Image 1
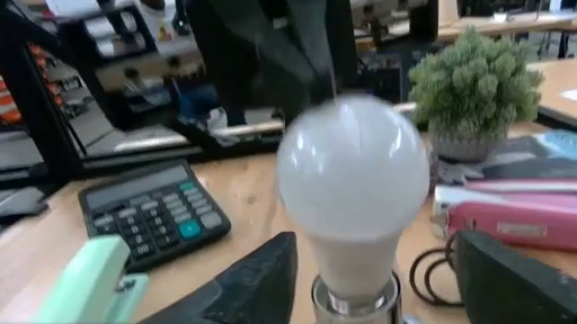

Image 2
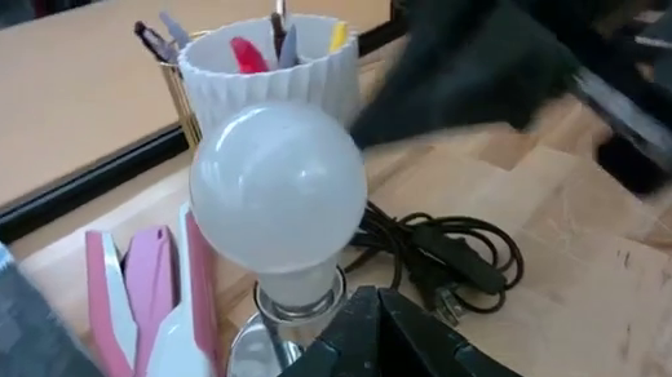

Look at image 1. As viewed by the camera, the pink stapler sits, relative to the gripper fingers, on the right.
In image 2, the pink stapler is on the left.
